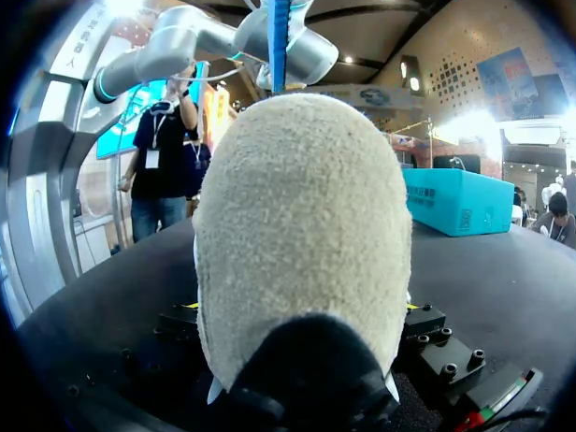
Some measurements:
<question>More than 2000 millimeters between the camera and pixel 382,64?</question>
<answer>Yes</answer>
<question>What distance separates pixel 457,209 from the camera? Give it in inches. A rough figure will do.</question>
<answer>11 inches</answer>
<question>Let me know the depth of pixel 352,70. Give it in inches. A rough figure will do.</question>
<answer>205 inches</answer>
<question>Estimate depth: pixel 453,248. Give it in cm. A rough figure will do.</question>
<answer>25 centimeters</answer>
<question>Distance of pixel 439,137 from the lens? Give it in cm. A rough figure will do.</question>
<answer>424 centimeters</answer>
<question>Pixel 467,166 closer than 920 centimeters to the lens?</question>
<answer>Yes</answer>
